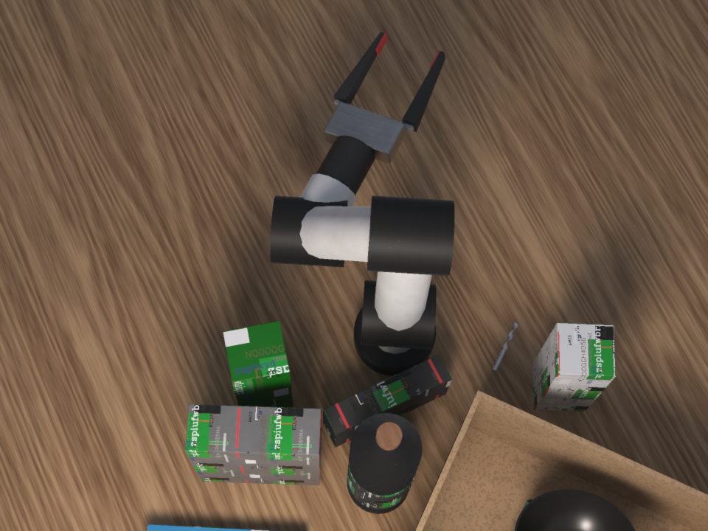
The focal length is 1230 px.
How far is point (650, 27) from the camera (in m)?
1.97
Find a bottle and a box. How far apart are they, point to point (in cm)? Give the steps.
Bottle: pixel (383, 462), depth ≈ 144.8 cm
Box: pixel (259, 366), depth ≈ 153.2 cm
Difference across the image ≈ 18.7 cm
Depth difference = 153.2 - 144.8 = 8.4 cm
Distance = sqrt(difference across the image^2 + depth difference^2) = sqrt(18.7^2 + 8.4^2) = 20.5 cm
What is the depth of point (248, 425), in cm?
151.3
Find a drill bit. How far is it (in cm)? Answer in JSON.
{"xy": [504, 349], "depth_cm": 177.0}
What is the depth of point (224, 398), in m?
1.75
